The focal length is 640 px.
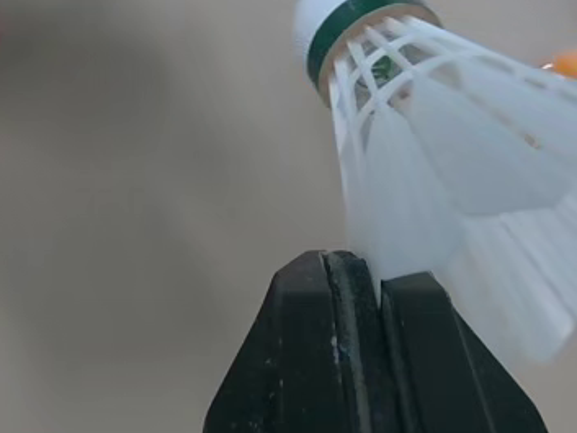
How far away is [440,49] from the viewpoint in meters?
0.11

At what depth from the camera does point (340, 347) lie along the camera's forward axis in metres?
0.07

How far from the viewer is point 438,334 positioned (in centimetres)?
6.9

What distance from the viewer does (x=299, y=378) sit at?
0.208ft

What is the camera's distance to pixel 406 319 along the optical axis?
7.0 centimetres

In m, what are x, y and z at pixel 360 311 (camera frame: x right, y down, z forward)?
(0.008, 0.011, 0.073)

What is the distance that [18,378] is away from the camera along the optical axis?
19.0 cm

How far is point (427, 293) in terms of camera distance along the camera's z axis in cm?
7.5

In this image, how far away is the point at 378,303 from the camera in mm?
75

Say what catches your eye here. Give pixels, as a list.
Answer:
- shuttlecock (486, 149)

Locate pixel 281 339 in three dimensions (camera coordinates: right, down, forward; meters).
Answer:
(-0.001, 0.013, 0.068)

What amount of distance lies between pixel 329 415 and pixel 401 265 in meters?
0.04
